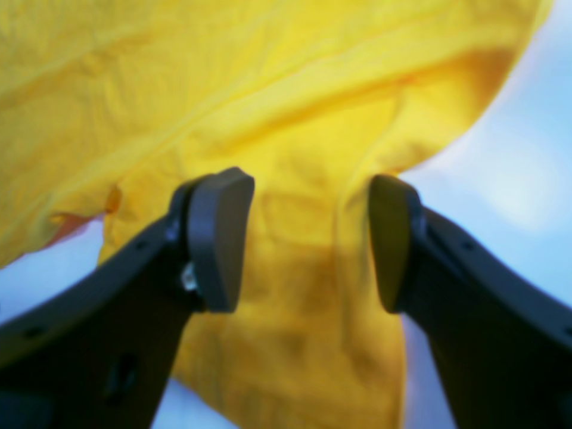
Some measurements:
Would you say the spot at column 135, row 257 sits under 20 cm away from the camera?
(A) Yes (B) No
(A) Yes
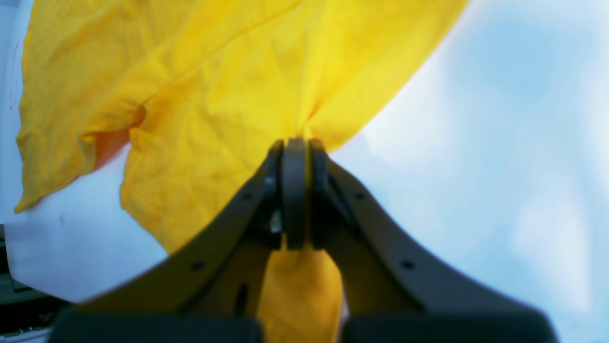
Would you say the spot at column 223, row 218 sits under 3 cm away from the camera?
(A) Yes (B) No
(B) No
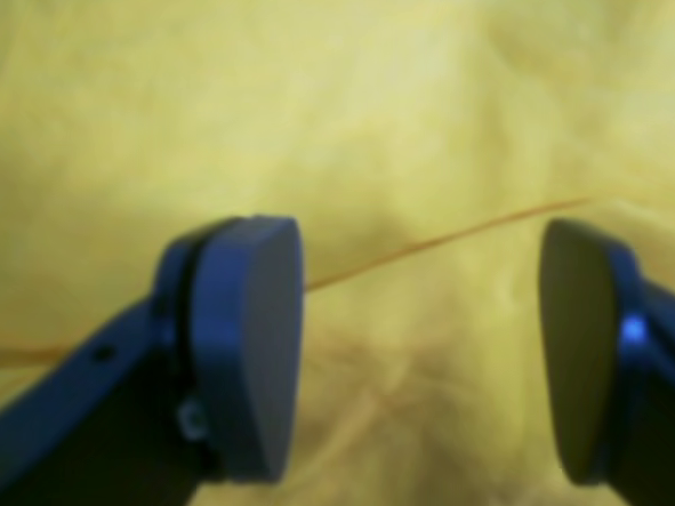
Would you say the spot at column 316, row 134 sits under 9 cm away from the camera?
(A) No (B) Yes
(A) No
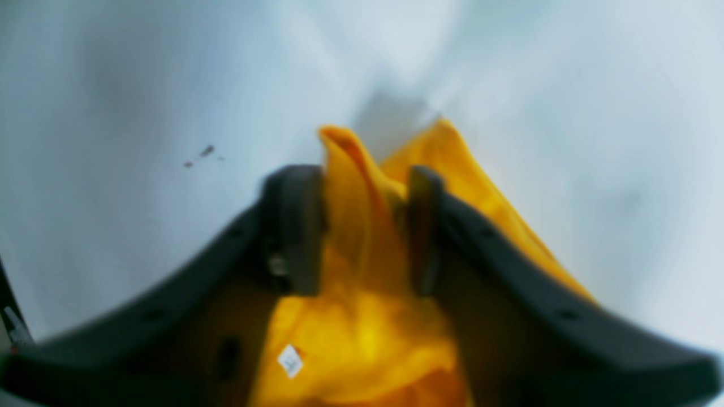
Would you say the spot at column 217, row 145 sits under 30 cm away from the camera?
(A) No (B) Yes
(B) Yes
